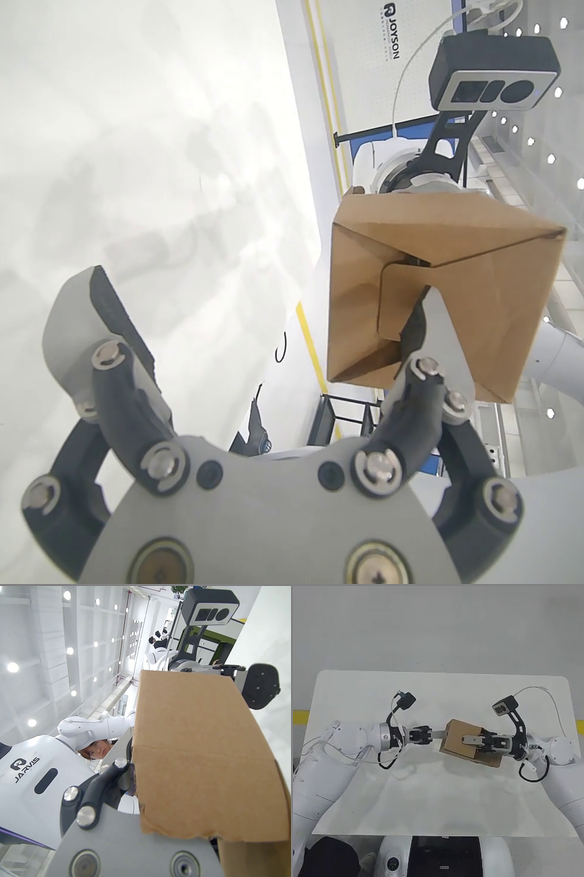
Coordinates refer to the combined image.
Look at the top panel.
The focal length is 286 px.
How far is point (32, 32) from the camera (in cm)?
16.0
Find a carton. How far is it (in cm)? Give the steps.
Position in the image: (474, 266)
Edge pixels: (330, 275), (546, 303)
Apparent span = √((546 - 330)² + (303 - 275)²) = 218 px
True span ≈ 8.7 cm
Distance = focal length × true span / apparent span = 286 × 8.7 / 218 = 11.4 cm
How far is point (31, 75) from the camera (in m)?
0.16
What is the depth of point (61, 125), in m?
0.18
